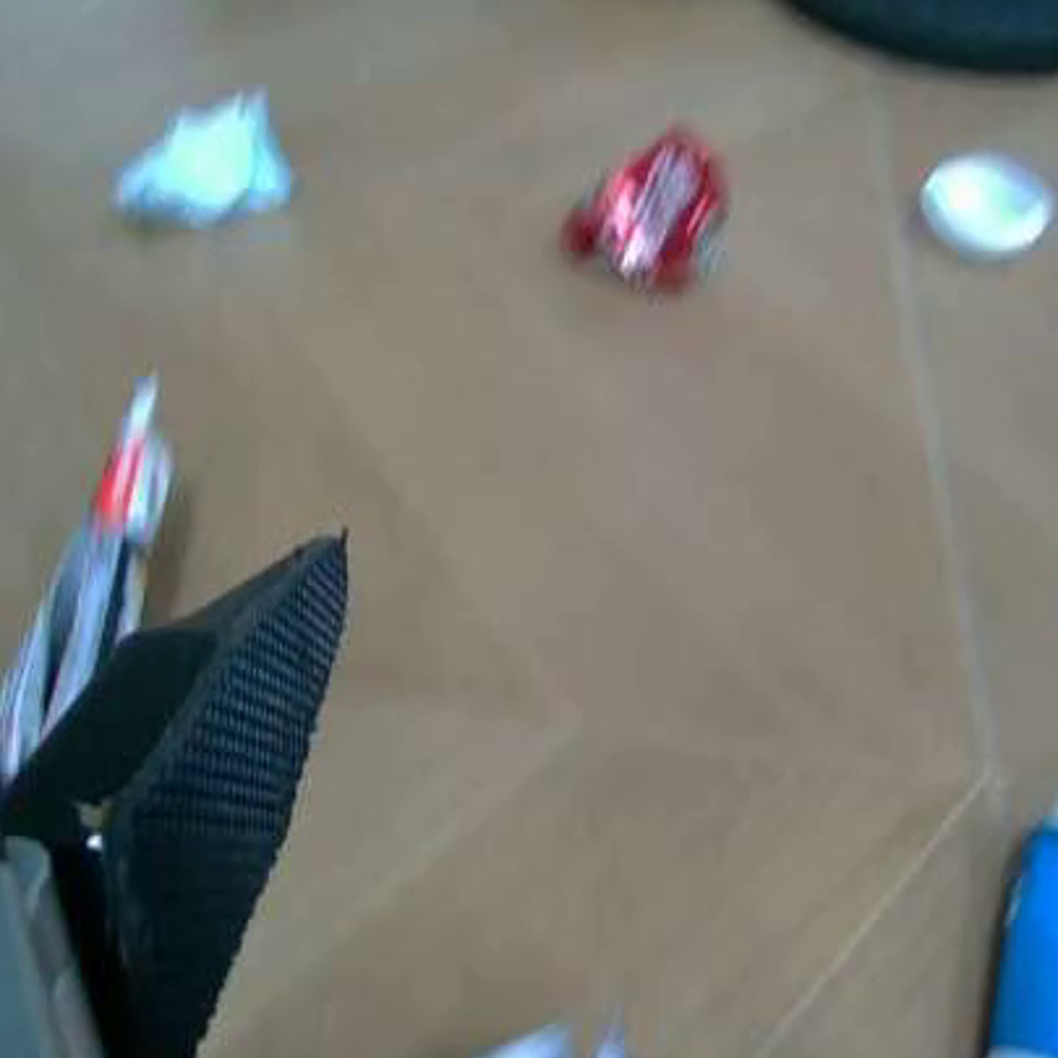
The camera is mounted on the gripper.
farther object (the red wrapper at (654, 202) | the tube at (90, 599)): the red wrapper
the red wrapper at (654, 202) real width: 8.0 cm
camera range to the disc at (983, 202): 65.3 cm
